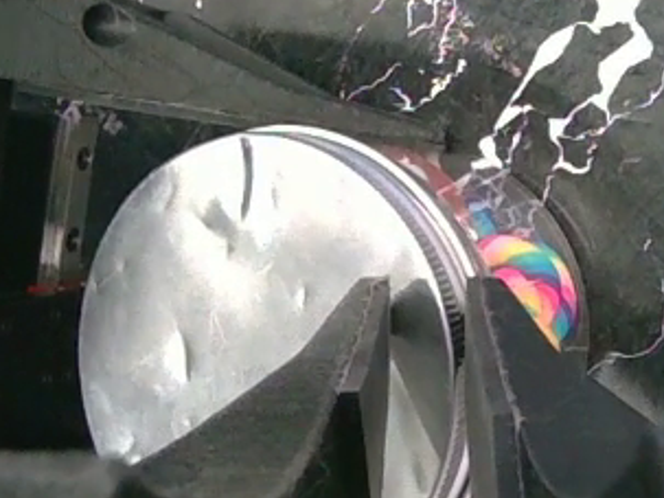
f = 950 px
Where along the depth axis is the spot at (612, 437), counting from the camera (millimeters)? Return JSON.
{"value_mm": 81}
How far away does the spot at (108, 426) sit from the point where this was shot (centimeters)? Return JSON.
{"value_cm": 18.8}
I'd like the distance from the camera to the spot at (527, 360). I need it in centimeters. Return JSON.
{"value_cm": 10.3}
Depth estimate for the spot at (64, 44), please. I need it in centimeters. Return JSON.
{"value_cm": 17.3}
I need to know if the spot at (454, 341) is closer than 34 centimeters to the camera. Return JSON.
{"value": true}
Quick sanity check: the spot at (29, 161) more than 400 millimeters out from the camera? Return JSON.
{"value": false}
